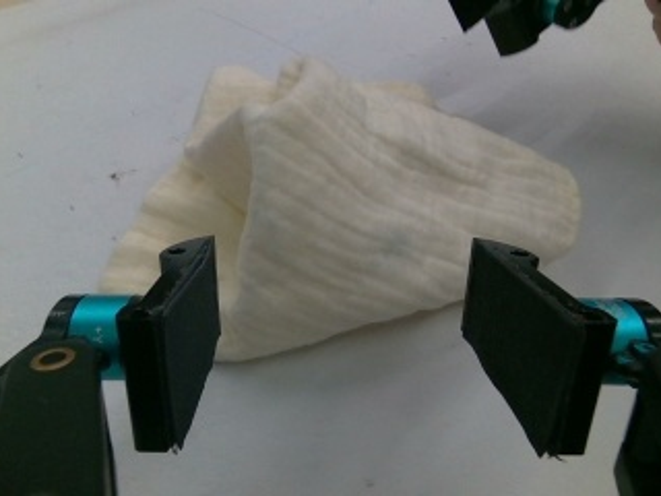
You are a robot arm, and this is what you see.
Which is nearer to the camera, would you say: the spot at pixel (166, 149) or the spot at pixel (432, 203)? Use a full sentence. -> Comparing how far the spot at pixel (166, 149) and the spot at pixel (432, 203) are from the camera, the nearer is the spot at pixel (432, 203).
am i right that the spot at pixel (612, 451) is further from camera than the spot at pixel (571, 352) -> yes
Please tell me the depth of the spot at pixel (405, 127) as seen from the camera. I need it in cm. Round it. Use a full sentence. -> The spot at pixel (405, 127) has a depth from the camera of 18 cm.
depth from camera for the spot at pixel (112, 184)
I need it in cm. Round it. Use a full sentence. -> From the viewpoint of this photo, the spot at pixel (112, 184) is 22 cm away.
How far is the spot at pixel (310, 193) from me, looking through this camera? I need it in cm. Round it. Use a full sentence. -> The spot at pixel (310, 193) is at a depth of 14 cm.
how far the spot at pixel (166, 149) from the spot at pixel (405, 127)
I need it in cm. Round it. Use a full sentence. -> In the real scene, the spot at pixel (166, 149) and the spot at pixel (405, 127) are separated by 14 cm, point to point.
